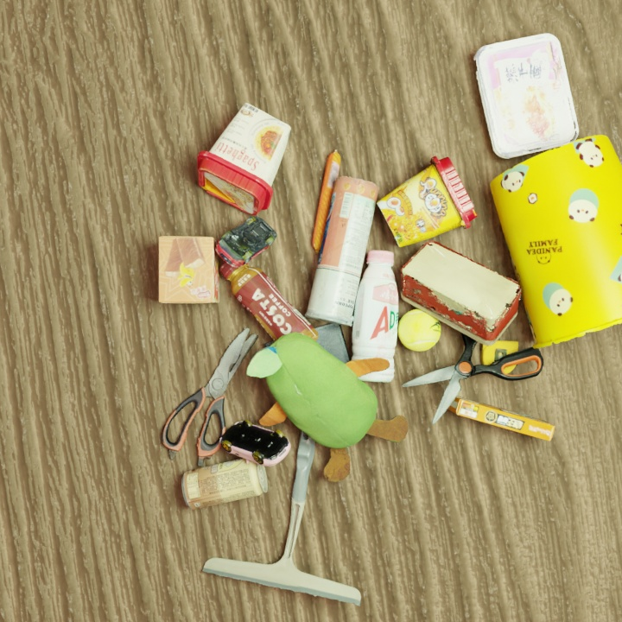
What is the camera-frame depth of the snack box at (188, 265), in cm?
115.4
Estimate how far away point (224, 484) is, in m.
1.145
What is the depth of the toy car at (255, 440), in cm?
116.0
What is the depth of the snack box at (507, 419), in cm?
121.7
